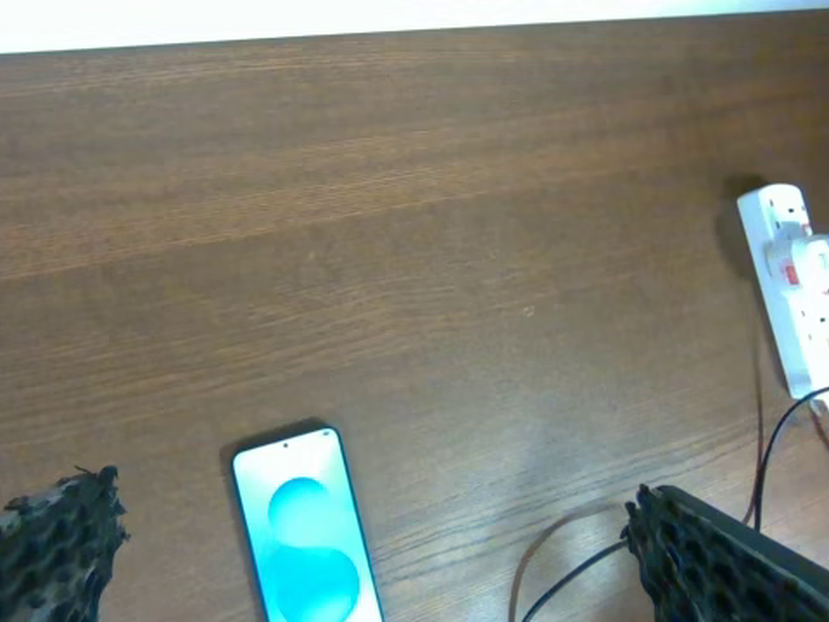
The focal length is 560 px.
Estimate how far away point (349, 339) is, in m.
0.412
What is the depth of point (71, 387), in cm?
35.2
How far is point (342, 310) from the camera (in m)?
0.414
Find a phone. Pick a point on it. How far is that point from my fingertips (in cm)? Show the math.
Where the fingertips would meet: pixel (380, 511), depth: about 9.5 cm
Phone: pixel (310, 553), depth: about 37.3 cm
Forward = object depth - fingertip depth = 37.3 - 9.5 = 27.8 cm
Right of the fingertips: about -5.0 cm
Down from the fingertips: about 12.7 cm
Total distance = sqrt(forward^2 + right^2 + down^2) = sqrt(27.8^2 + (-5.0)^2 + 12.7^2) = 31.0 cm
